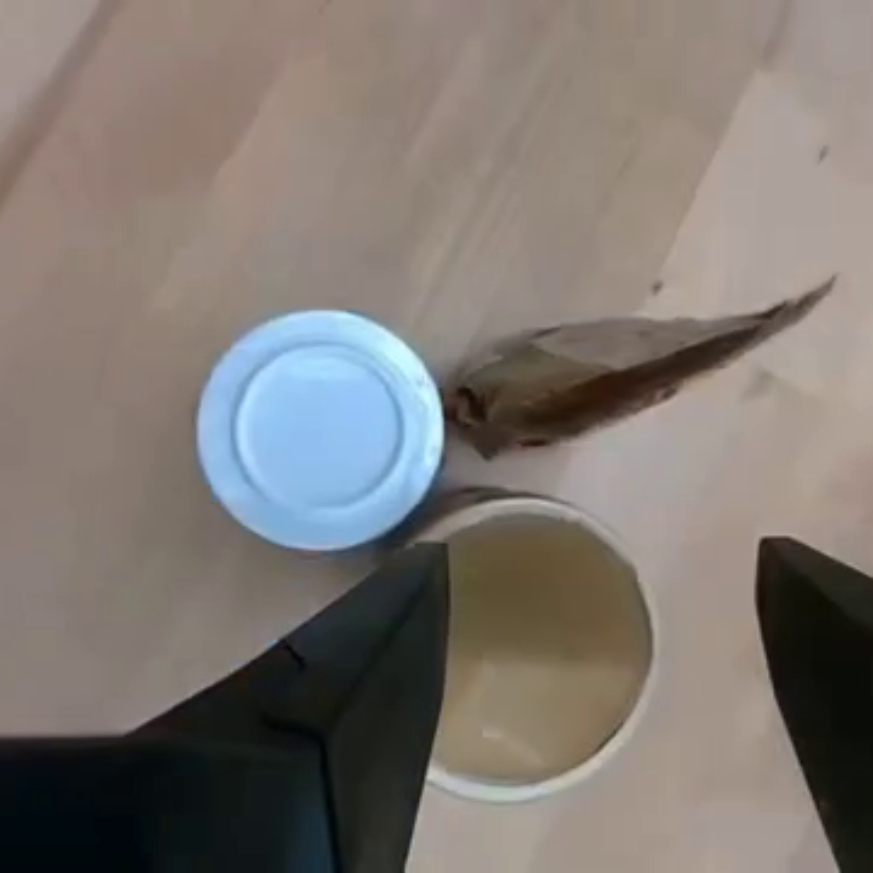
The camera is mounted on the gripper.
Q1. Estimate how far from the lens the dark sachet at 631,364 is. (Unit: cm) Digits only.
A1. 16.2

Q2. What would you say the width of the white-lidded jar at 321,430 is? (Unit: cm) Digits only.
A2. 4.3

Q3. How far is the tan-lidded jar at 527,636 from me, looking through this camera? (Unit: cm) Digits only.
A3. 15.2

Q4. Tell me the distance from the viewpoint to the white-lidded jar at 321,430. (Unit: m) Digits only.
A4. 0.142

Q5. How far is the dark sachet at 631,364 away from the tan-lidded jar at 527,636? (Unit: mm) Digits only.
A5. 58

